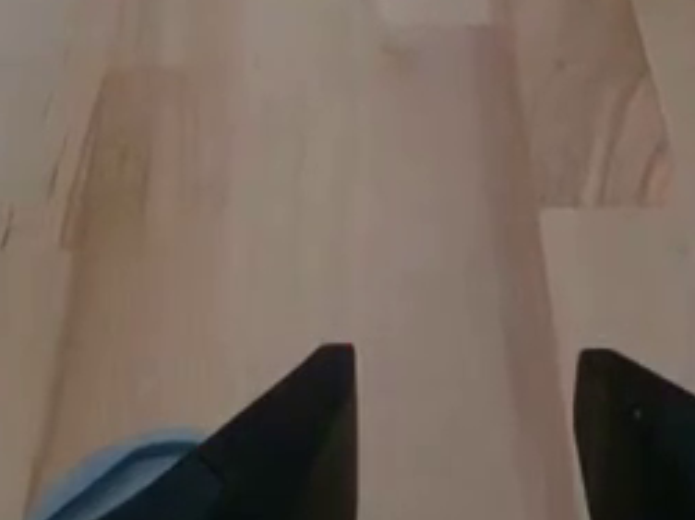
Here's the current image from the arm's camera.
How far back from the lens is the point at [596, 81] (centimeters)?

30.1 centimeters

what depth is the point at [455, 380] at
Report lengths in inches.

9.6 inches

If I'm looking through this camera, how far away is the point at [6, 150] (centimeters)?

28.9 centimeters

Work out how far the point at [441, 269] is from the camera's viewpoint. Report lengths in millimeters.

263 millimeters

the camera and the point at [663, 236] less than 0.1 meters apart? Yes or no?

no

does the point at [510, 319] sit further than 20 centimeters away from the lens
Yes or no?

yes

